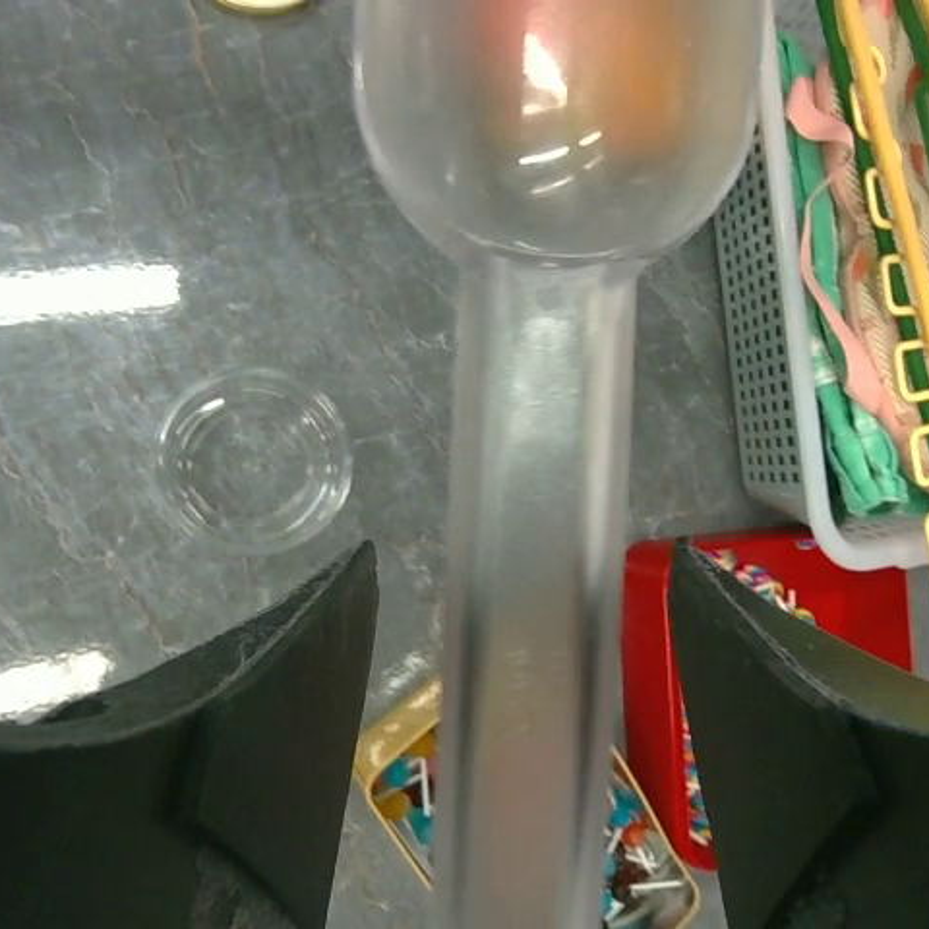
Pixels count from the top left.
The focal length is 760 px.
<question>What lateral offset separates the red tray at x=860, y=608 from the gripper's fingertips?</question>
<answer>23.0 cm right</answer>
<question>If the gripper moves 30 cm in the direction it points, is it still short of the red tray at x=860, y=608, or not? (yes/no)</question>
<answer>no</answer>
